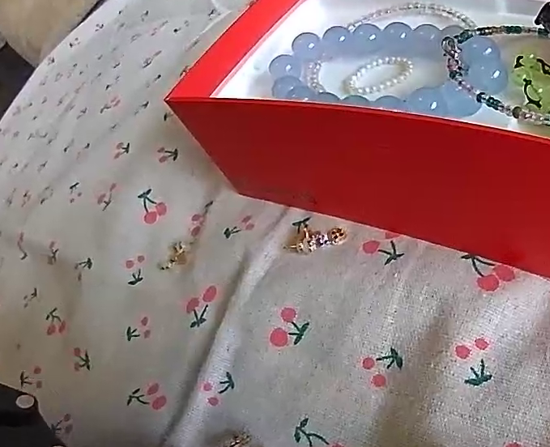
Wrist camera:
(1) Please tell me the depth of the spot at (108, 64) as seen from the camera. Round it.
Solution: Roughly 0.38 m
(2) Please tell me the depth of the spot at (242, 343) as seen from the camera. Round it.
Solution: Roughly 0.17 m
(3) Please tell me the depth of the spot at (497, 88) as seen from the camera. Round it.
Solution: Roughly 0.13 m
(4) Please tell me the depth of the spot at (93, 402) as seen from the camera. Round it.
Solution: Roughly 0.19 m
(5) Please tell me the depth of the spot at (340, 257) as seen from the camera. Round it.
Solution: Roughly 0.17 m
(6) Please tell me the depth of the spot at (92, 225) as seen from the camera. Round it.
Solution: Roughly 0.25 m
